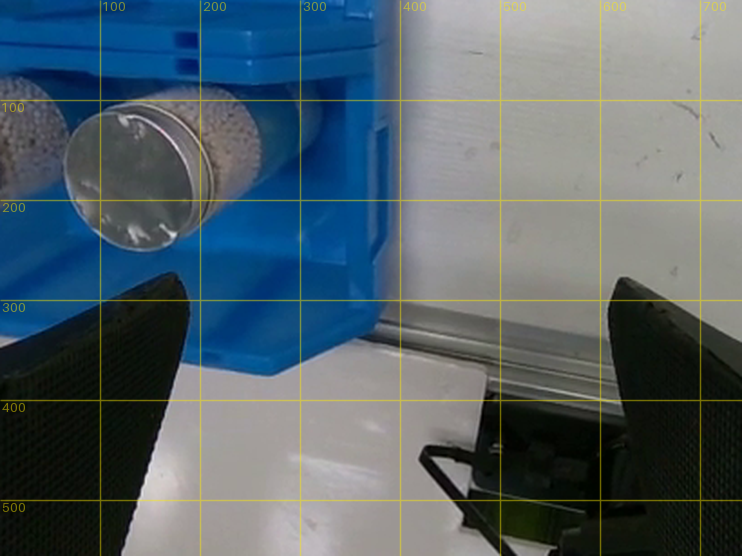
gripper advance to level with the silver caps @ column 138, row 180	9.8 cm.
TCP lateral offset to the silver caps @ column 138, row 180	10.4 cm left.
